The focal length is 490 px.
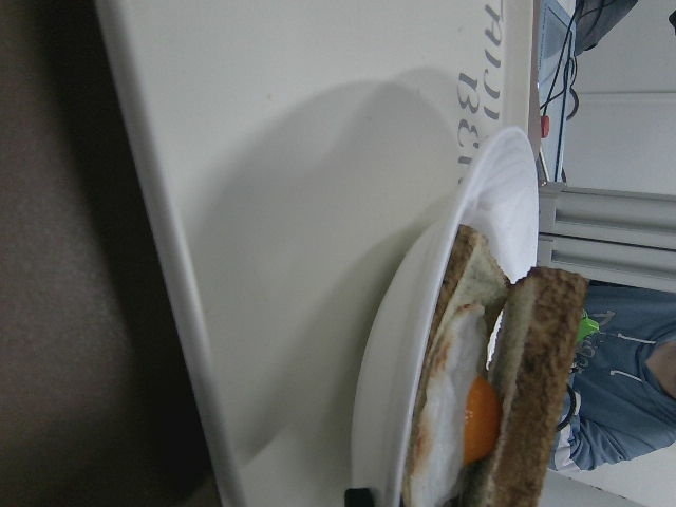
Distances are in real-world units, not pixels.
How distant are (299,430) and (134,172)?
10.2 cm

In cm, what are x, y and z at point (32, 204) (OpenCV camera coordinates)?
(-5.4, -0.9, 8.6)

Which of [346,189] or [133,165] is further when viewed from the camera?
[346,189]

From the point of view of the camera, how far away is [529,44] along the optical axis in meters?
0.286

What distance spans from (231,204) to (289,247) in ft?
0.090

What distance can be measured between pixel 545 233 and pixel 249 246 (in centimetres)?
28.1

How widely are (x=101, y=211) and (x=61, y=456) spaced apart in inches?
1.96

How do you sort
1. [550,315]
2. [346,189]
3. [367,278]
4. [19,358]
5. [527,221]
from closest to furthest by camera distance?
[19,358] < [550,315] < [346,189] < [367,278] < [527,221]

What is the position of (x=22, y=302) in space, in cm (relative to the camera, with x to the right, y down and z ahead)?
(-5.6, 0.8, 8.7)

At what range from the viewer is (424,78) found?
20.2 centimetres

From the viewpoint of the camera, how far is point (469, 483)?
0.450 feet

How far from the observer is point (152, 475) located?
0.385ft

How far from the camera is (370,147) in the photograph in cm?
17.5

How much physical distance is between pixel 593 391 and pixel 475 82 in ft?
3.741

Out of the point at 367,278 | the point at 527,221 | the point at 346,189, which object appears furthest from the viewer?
the point at 527,221

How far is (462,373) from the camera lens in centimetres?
13.7

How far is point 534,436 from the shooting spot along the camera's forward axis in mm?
131

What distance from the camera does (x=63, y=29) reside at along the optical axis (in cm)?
8.7

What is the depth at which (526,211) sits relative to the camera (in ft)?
0.786

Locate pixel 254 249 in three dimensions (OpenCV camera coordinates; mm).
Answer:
(-23, -2, 133)

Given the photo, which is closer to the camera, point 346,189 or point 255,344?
point 255,344

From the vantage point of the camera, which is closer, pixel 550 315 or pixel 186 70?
pixel 186 70

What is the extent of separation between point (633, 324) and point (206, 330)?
124.4 cm
